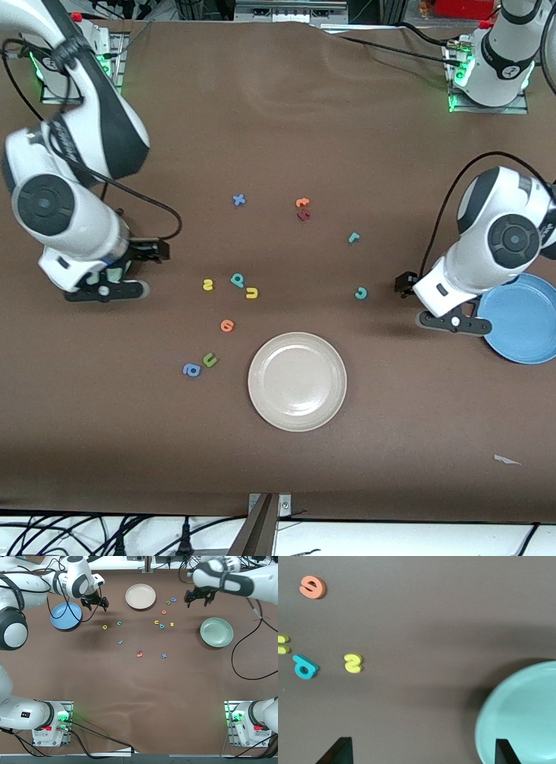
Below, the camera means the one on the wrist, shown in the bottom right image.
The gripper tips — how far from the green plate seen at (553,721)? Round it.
24 cm.
